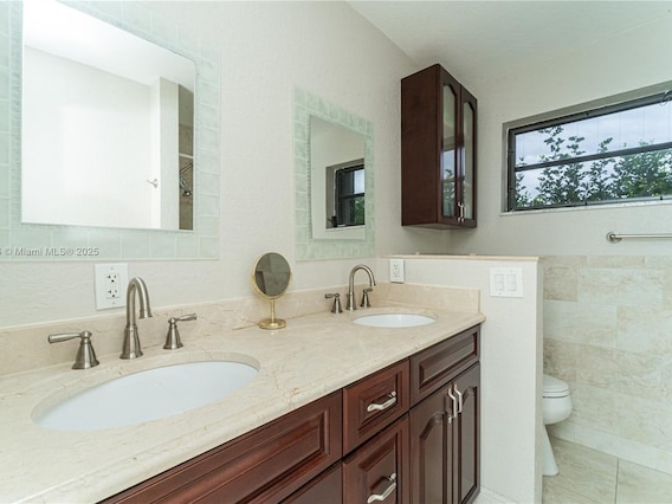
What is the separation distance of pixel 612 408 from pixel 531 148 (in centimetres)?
169

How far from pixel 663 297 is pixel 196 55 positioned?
250 cm

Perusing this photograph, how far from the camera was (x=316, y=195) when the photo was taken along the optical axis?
1.53 meters

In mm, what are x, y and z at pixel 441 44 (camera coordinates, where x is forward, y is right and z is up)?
(2052, 654, 1292)

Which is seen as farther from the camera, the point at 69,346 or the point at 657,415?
the point at 657,415

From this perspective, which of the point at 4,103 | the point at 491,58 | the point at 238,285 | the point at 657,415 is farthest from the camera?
the point at 491,58

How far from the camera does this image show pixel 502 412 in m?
1.45

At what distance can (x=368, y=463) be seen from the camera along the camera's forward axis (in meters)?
0.84

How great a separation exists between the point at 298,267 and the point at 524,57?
6.83 ft

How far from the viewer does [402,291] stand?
176 cm

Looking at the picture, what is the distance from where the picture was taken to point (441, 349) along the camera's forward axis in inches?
46.4

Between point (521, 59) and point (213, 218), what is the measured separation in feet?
7.53

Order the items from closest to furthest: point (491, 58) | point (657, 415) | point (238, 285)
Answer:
point (238, 285)
point (657, 415)
point (491, 58)

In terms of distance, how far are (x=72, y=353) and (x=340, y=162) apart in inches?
51.6

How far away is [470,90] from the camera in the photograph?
2536 millimetres

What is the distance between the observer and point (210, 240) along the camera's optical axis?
1126 mm

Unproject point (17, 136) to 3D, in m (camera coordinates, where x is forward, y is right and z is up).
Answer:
(0.76, -0.78, 0.28)

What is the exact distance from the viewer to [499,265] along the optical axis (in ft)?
4.74

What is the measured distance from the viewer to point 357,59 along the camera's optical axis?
180 cm

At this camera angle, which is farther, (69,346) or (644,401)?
(644,401)

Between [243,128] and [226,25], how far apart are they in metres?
0.37

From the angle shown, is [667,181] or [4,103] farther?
[667,181]

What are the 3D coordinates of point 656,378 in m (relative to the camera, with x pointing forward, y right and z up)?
(1.82, 1.72, -0.68)
